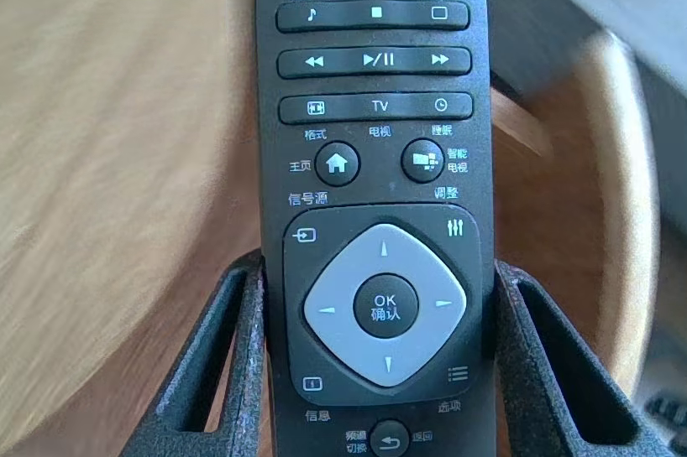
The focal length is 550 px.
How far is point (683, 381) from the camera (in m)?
0.600
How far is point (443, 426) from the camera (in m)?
0.117
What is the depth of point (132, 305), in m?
0.210
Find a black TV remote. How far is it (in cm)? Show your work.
Position in the image: (374, 119)
Edge pixels: (267, 285), (492, 279)
Size in pixels = sqrt((492 - 267)**2 + (285 - 279)**2) = 225 px
Real size ~ 4.8 cm
Depth = focal length * real size / size in pixels = 550 * 4.8 / 225 = 11.7 cm
